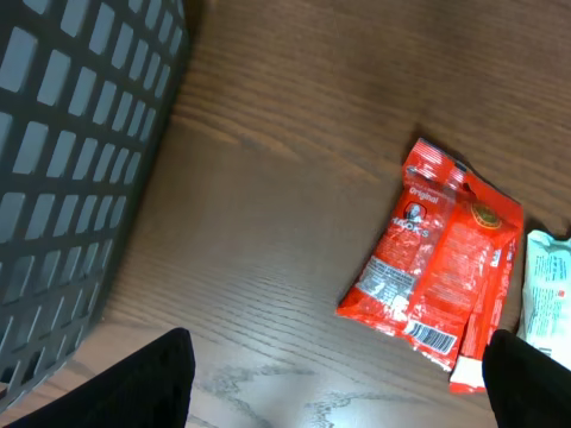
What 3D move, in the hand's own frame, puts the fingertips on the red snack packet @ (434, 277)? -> 8.0 cm to the right, 11.2 cm down, 18.8 cm forward
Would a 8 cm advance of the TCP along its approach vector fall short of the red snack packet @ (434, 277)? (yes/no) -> Yes
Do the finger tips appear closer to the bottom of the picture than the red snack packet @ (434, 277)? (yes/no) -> Yes
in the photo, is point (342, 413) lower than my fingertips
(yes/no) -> Yes
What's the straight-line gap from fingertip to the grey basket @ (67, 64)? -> Approx. 19.7 cm
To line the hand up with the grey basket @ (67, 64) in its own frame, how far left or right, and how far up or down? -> 13.4 cm to the left, 5.5 cm up
